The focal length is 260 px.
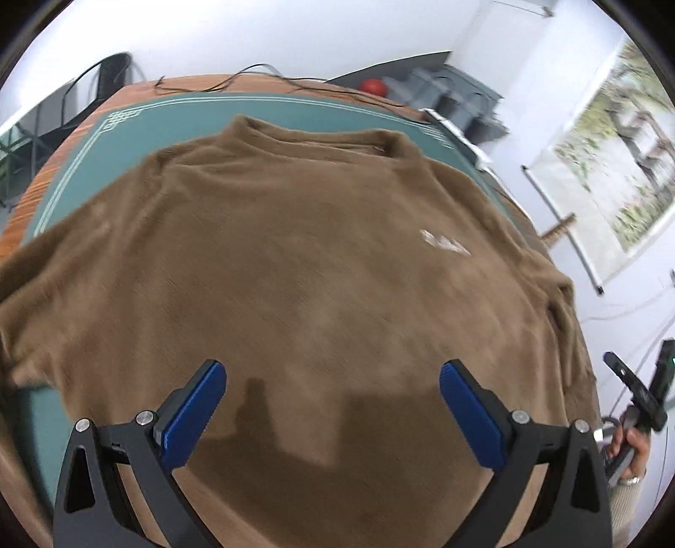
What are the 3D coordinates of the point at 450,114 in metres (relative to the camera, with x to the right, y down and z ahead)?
(0.789, -1.151, 1.325)

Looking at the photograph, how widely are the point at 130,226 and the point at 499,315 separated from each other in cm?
36.4

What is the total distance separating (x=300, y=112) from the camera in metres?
0.377

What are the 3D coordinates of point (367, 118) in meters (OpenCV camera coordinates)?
(0.070, -0.339, 0.440)

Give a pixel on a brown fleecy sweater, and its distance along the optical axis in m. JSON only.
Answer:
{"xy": [304, 261], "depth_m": 0.193}

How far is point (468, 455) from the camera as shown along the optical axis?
15.0 cm

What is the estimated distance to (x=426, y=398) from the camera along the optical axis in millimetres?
174

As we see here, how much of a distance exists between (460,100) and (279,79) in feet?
4.767

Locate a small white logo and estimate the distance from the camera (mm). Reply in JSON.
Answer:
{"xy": [443, 243], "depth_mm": 257}

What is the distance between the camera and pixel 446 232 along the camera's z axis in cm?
26.9

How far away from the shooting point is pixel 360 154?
11.59 inches

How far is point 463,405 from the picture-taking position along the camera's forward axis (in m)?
0.085

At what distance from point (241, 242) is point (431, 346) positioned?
170 mm

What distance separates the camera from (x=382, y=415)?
160mm

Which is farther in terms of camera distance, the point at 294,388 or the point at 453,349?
the point at 453,349

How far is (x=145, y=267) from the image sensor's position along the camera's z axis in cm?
15.3

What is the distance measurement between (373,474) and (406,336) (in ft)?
0.348

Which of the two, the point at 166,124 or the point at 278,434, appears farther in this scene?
the point at 166,124

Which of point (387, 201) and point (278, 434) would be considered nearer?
point (278, 434)
